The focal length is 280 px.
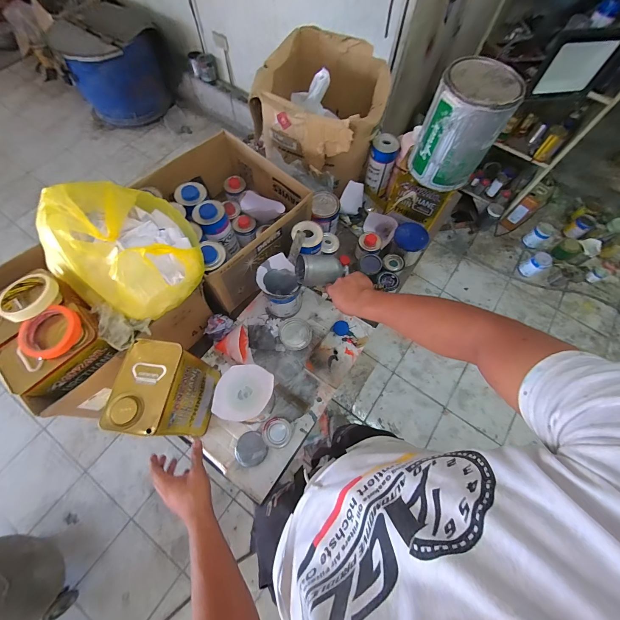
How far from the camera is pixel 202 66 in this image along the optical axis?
203.2 cm

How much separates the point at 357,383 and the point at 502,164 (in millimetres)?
1729

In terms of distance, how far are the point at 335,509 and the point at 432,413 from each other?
1.27 metres

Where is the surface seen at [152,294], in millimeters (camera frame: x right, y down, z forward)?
(-310, -30, 558)

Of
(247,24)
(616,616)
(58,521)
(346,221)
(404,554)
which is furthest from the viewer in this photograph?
(247,24)

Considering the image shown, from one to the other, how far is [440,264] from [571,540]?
5.962 feet

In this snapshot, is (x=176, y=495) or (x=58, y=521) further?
(x=58, y=521)

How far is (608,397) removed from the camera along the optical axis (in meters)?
0.20

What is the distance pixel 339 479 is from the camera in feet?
1.23

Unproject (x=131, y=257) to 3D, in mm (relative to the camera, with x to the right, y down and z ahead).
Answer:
(-322, -95, 513)

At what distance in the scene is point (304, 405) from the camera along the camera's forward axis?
0.73m

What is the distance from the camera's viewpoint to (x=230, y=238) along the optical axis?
2.646ft

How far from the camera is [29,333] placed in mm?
532

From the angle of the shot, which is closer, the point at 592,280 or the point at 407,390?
the point at 407,390

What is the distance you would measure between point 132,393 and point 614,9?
228.0 cm

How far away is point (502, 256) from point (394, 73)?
1330 millimetres

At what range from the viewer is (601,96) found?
50.26 inches

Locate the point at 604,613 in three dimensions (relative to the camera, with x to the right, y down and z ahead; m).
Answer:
(0.144, 0.148, 0.138)

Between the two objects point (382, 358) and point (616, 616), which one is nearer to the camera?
point (616, 616)

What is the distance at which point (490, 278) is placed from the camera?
1796 millimetres

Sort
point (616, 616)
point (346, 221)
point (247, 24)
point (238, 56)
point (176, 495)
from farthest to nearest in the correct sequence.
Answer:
point (238, 56), point (247, 24), point (346, 221), point (176, 495), point (616, 616)

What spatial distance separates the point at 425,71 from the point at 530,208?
3.529 ft

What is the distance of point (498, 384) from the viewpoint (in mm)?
326
